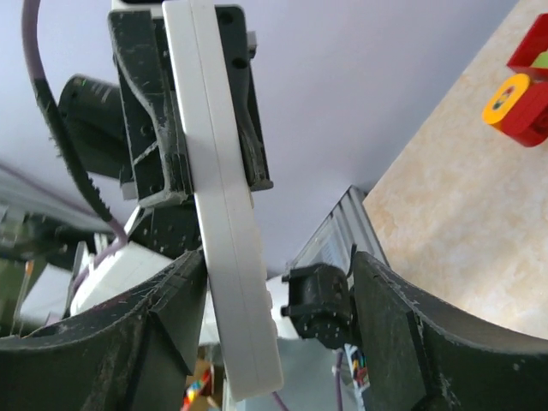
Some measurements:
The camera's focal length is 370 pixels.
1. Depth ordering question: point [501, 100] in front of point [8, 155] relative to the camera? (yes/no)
Yes.
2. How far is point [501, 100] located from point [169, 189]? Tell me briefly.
Around 17.0 inches.
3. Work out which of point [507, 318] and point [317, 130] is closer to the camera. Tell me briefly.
The nearer one is point [507, 318].
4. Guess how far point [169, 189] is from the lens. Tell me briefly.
Point [169, 189] sits about 5.1 inches away.
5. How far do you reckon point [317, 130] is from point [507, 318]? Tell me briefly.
Just about 16.6 inches.
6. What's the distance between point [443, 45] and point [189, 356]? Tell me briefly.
roughly 24.8 inches
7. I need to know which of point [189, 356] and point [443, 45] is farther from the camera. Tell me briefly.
Looks like point [443, 45].
